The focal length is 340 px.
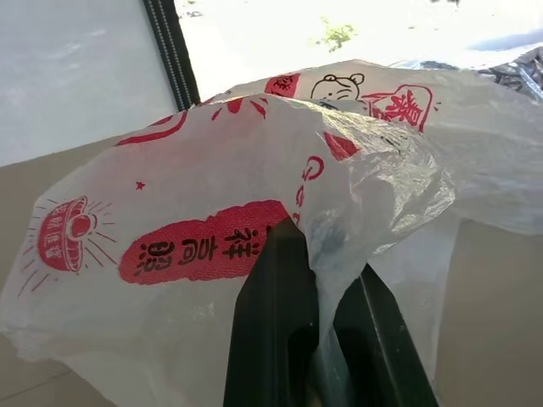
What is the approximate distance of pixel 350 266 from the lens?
0.068m

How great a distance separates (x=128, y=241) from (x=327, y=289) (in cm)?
8.8

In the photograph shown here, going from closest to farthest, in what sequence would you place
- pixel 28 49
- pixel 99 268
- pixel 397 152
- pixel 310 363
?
pixel 310 363 → pixel 397 152 → pixel 99 268 → pixel 28 49

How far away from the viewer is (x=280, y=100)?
11.0 centimetres

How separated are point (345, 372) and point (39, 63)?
675 mm

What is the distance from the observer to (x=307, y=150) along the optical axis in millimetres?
88

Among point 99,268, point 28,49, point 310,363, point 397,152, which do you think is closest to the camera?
point 310,363

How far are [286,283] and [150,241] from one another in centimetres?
7.3

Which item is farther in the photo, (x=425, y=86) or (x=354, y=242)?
(x=425, y=86)

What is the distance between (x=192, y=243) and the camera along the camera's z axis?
0.380 ft

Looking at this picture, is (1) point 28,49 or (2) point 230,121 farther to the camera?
(1) point 28,49

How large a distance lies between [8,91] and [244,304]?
67.4 centimetres

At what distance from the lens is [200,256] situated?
0.370 feet

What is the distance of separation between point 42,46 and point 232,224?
0.607 m

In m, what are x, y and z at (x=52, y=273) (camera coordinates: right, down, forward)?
(-0.087, 0.027, 0.131)

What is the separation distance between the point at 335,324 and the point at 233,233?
0.193 ft

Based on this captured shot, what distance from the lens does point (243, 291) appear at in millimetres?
69

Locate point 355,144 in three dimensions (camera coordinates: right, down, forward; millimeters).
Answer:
(21, -15, 81)

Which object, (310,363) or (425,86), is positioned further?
(425,86)

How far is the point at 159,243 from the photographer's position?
0.120 meters

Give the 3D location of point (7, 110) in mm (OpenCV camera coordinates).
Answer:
(-444, -161, 551)

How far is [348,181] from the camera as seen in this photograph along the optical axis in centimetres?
7.2

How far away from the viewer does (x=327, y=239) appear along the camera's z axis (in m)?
0.071
